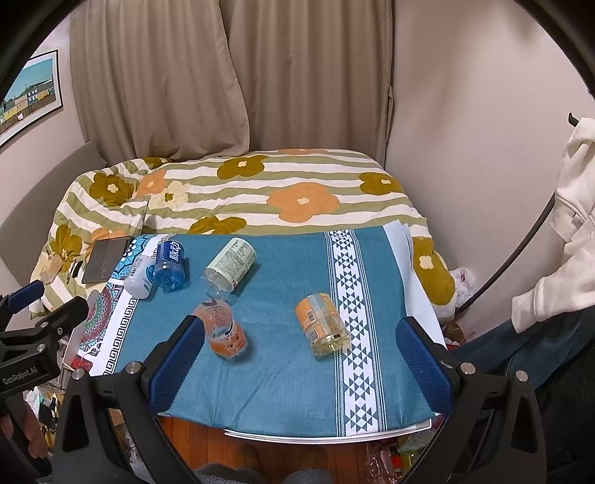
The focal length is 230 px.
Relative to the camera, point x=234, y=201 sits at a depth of 37.4in.
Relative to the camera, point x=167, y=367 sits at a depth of 2.8in.
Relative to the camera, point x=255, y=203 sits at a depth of 36.8in.
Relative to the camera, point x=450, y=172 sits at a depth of 30.5in.
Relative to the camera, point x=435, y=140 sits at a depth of 32.8in.
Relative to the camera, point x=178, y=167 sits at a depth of 46.6in.
